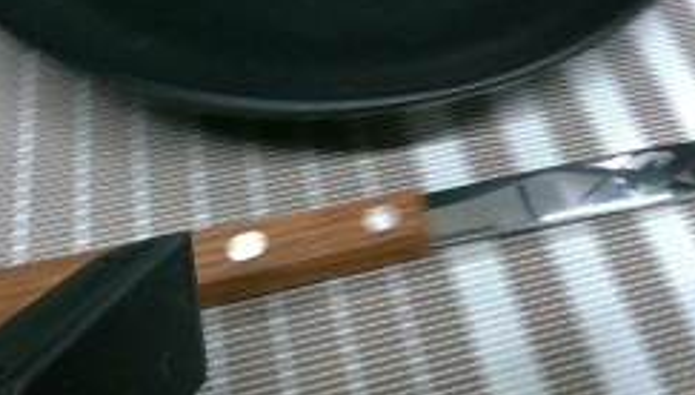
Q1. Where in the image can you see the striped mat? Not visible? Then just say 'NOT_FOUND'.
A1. <436, 367>

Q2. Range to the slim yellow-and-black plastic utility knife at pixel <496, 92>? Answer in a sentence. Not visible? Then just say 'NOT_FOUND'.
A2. NOT_FOUND

